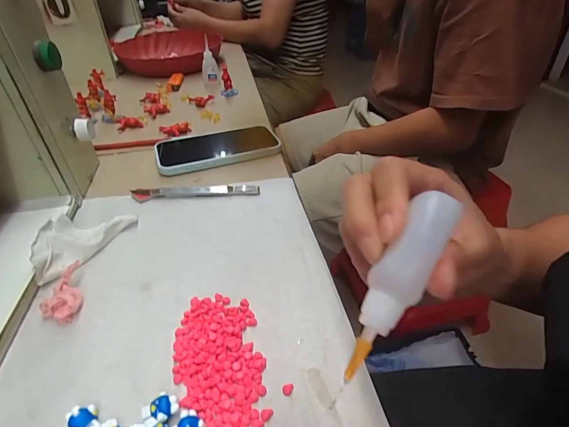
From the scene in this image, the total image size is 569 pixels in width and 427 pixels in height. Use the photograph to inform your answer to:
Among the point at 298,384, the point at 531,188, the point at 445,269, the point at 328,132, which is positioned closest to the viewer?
the point at 445,269

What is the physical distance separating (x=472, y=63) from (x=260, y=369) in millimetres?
493

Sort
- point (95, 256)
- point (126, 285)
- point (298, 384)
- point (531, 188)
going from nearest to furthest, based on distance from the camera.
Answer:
point (298, 384)
point (126, 285)
point (95, 256)
point (531, 188)

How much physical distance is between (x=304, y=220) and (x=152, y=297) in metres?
0.161

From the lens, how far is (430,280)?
14.9 centimetres

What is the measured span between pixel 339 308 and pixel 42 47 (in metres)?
0.369

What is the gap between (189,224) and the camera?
14.52 inches

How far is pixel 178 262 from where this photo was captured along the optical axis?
0.322 metres

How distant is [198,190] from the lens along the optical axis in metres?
0.402

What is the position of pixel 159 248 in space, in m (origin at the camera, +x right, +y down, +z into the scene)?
(-0.121, 0.034, 0.340)

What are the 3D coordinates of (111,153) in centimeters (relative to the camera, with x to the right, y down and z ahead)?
(-24.2, -8.4, 49.4)

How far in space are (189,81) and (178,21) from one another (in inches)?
15.91

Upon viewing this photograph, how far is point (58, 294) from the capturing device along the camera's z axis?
0.277 meters

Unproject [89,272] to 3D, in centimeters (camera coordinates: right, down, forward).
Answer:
(-17.4, 5.3, 31.6)

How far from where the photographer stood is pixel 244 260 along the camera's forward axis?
32.2 cm

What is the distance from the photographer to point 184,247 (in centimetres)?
33.9

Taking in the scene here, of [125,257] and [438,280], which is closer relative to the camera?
[438,280]

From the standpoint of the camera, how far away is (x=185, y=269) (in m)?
0.314

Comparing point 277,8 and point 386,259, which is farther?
point 277,8

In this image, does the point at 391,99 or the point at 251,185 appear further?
the point at 391,99

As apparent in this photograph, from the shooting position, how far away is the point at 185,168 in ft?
1.452

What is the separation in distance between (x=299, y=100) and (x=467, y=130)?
0.655 m

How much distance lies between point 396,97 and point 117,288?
59.1 centimetres
